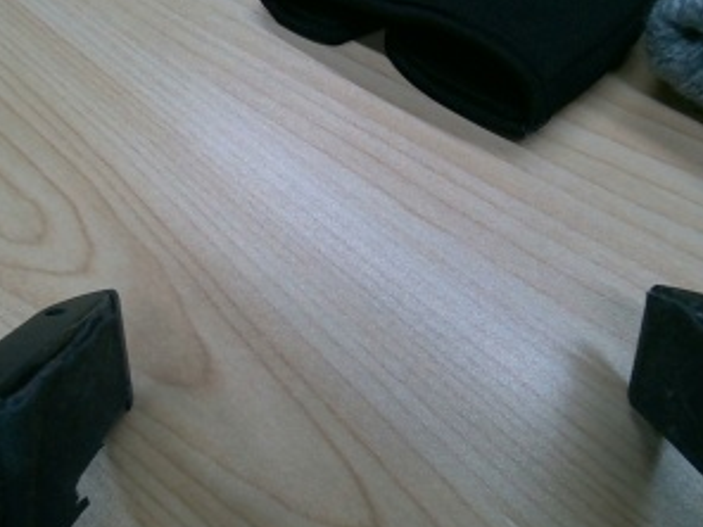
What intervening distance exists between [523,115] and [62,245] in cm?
10.6

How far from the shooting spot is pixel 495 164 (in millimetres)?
122

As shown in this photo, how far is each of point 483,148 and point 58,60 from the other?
0.368ft

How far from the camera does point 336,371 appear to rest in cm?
9.7

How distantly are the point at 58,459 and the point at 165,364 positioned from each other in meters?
0.035

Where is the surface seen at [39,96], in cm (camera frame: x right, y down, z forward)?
(-7.9, -4.2, 12.7)

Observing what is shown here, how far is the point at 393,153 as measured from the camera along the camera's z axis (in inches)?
4.82

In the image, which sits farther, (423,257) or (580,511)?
(423,257)

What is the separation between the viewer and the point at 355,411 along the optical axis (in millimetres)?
94

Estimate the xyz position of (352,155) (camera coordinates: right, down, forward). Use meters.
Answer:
(0.000, -0.025, 0.122)

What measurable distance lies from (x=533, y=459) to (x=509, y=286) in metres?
0.034

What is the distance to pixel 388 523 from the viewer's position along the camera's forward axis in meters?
0.086

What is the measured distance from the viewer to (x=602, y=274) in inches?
4.30

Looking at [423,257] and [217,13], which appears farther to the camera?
[217,13]

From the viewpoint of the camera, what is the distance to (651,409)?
81 mm

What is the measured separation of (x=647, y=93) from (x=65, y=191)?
144 millimetres

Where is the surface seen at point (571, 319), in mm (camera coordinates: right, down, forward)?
(44, 11, 104)

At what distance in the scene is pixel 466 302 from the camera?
105mm

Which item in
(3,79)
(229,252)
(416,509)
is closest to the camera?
(416,509)

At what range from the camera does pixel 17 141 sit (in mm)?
120

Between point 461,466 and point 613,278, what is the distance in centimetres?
5.1

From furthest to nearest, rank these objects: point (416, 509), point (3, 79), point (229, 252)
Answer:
point (3, 79) → point (229, 252) → point (416, 509)

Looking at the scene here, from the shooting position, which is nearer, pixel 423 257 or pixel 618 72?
pixel 423 257
